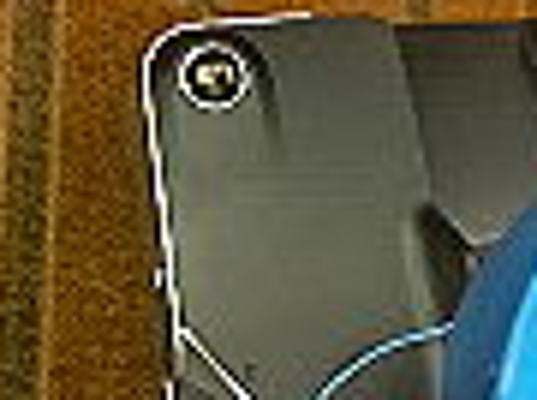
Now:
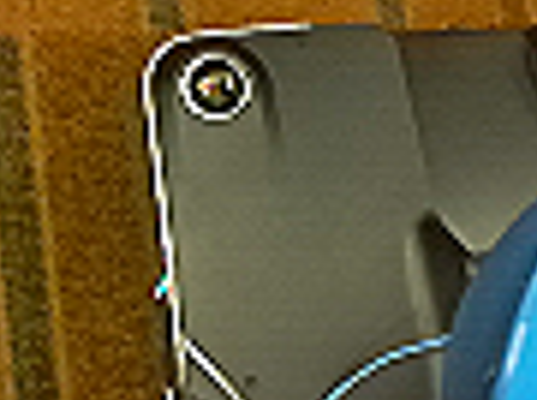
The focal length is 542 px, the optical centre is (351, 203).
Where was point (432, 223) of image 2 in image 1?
[432, 217]
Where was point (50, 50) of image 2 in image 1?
[83, 8]
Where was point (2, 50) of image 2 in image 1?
[38, 2]
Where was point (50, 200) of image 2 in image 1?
[62, 151]
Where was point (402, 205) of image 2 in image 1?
[401, 198]
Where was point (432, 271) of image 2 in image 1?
[424, 260]
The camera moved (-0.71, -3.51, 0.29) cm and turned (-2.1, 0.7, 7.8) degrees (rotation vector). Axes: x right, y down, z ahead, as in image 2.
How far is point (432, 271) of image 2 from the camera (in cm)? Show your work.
In image 1: (424, 260)
Lens distortion: small
With the camera's turn undone = (424, 260) rotated by (2.1, -0.7, -7.8) degrees = (423, 230)
Shift in y = 230 - 271 = -41 px
Pixels from centre = 230 - 203 = 27 px
Depth = (focal length * move down - pixels from centre * move ahead) / shift = (542 * (-3.51) - 27 * 0.29) / (-41) = (-1902.42 - 7.83) / (-41) = -1910.25 / (-41) = 46.6 cm
